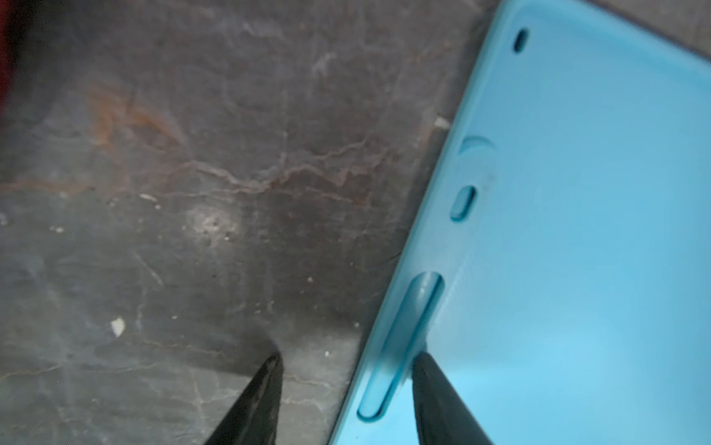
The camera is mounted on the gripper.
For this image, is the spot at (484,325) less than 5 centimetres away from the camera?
no
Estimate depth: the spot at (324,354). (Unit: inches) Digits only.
4
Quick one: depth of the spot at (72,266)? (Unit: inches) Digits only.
3
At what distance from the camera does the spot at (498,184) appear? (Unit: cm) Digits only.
8
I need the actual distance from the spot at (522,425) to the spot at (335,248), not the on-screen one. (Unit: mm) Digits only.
107
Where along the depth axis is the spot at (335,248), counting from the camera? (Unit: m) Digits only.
0.08
